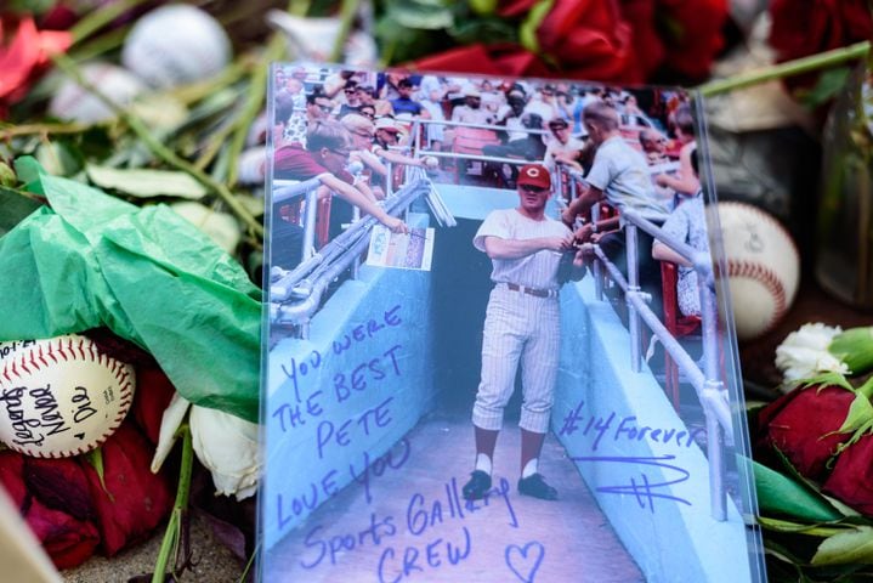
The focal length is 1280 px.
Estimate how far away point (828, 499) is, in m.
0.555
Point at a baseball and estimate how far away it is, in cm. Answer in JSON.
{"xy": [758, 267], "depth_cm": 71.8}
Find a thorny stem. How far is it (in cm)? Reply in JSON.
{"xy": [162, 148], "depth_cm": 70.8}
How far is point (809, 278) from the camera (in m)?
0.793
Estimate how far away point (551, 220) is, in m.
0.583
